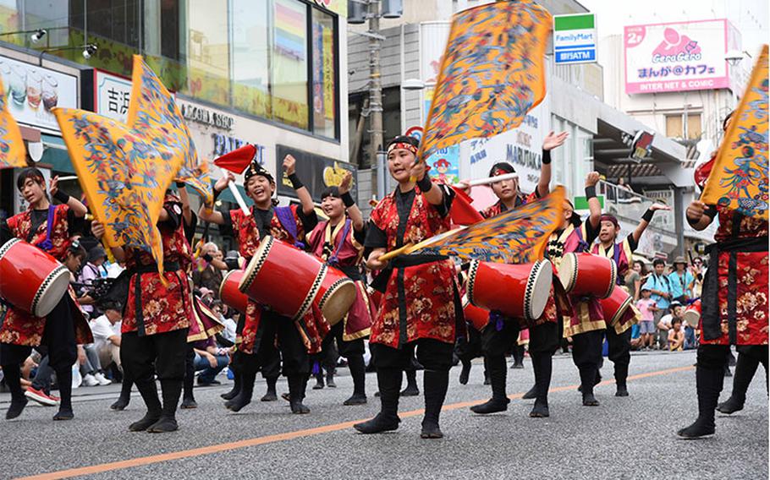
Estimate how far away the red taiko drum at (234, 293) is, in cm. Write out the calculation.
Opposite edges: (232, 270), (239, 312)
Actual span: about 30.7 cm
Span in the image = sqrt((239 - 232)^2 + (312 - 270)^2) = 43 px
Focal length: about 1200 px
Depth = focal length * actual span / span in the image = 1200 * 30.7 / 43 = 856.7 cm
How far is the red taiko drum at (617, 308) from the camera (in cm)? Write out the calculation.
Opposite edges: (604, 317), (629, 293)
Actual span: about 26.1 cm
Span in the image = sqrt((629 - 604)^2 + (317 - 293)^2) = 35 px
Depth = focal length * actual span / span in the image = 1200 * 26.1 / 35 = 894.9 cm
